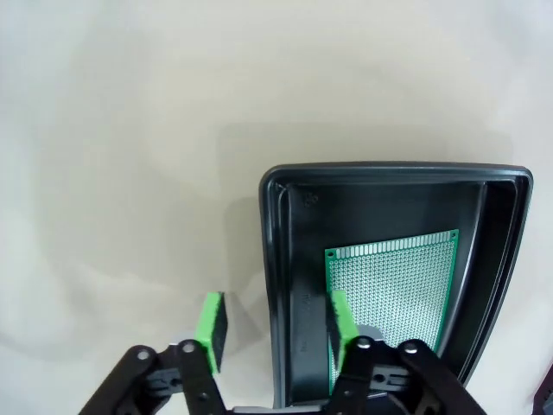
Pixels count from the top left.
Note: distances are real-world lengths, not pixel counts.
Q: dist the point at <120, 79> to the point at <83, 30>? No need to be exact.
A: ~4 cm
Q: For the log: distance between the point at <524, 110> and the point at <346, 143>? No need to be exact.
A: Somewhere around 12 cm.
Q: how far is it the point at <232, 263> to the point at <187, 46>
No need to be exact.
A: Best guess: 11 cm.
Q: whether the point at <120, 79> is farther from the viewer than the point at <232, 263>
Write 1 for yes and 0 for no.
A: 0
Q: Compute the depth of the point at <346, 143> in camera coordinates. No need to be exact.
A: Somewhere near 14 cm.
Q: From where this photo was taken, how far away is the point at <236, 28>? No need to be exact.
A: Its depth is about 12 cm.
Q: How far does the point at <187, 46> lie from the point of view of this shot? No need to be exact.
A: Looks like 12 cm.
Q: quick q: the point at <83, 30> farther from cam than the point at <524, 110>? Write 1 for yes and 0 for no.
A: 0
